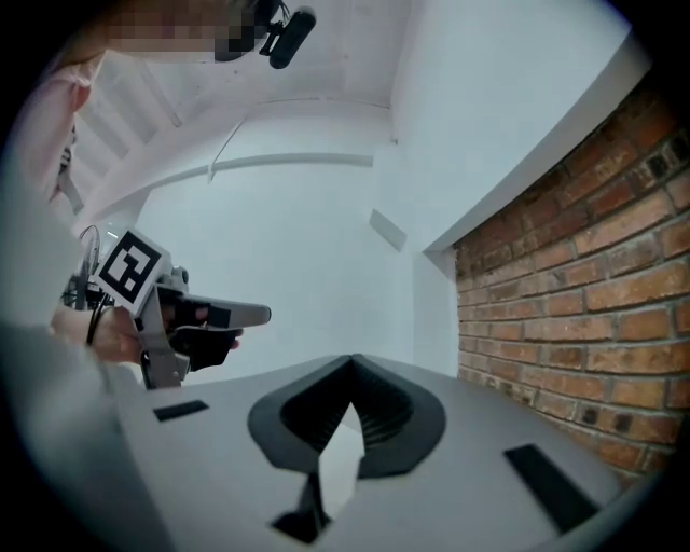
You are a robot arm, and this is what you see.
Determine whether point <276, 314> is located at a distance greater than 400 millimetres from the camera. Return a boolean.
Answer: True
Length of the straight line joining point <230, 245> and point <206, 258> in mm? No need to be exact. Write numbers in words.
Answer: One hundred eighty millimetres
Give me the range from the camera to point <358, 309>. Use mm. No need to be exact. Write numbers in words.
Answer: Seven hundred fifty-eight millimetres
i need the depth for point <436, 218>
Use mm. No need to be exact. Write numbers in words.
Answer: Five hundred fifty-eight millimetres
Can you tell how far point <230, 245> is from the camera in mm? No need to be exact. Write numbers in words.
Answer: Eight hundred nine millimetres
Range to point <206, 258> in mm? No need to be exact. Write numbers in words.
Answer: Seven hundred eighty-three millimetres
